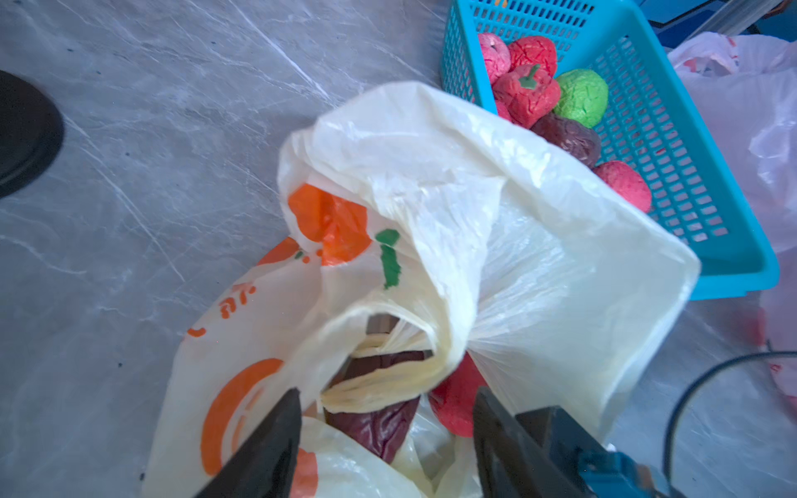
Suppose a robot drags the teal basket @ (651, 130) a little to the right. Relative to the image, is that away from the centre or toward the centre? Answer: away from the centre
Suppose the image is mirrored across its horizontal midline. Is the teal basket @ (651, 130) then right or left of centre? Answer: right
